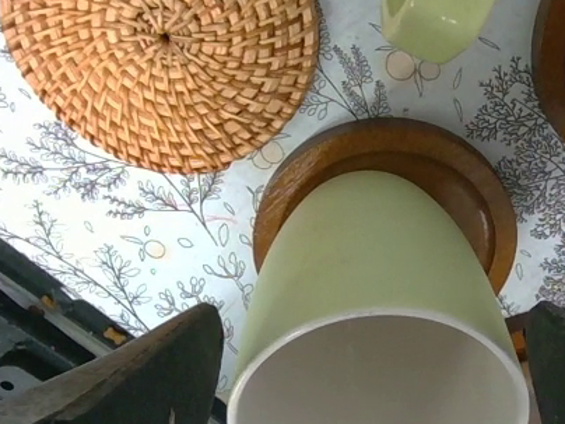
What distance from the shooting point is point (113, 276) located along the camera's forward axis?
28.0 centimetres

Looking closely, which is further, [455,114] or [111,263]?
[111,263]

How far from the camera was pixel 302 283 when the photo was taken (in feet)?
0.530

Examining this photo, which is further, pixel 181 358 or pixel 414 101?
pixel 414 101

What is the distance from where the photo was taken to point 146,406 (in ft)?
0.340

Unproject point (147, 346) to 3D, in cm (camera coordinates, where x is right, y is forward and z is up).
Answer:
(-2.4, 11.4, -2.5)

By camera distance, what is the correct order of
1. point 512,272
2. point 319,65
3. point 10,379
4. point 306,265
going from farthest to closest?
point 10,379 → point 512,272 → point 319,65 → point 306,265

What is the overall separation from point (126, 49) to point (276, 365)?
0.122 meters

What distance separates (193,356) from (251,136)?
0.400 ft

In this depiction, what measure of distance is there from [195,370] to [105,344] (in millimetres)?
210

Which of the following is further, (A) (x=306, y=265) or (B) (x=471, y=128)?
(B) (x=471, y=128)

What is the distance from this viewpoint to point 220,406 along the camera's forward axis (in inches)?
12.90

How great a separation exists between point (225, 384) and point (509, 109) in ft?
0.622

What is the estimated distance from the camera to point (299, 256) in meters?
0.181

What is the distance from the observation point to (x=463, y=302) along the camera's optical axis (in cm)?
14.9

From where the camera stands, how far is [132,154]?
24.6 cm

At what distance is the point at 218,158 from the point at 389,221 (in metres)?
0.083

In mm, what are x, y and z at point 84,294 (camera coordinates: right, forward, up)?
(-88, 287, -38)

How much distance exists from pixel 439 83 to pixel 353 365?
0.359ft

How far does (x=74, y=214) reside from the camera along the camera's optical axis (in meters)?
0.267

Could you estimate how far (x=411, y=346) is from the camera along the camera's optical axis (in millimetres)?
216

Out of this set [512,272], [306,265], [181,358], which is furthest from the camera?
[512,272]

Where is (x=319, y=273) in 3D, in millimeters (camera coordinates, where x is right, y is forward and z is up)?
(10, 163, -17)
